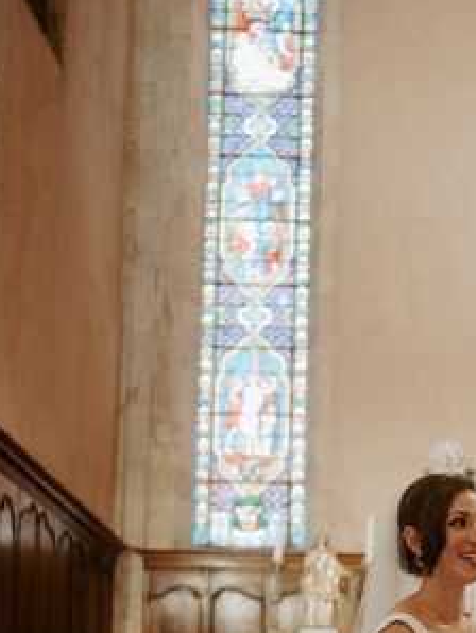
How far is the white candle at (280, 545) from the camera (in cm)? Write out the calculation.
Opposite edges: (285, 518), (277, 566)
Real span ≈ 30.7 cm
Span in pixels = √((285 − 277)² + (566 − 518)²) = 49 px
Focal length ≈ 2390 px
Depth = focal length × real span / span in pixels = 2390 × 30.7 / 49 = 1497.4 cm
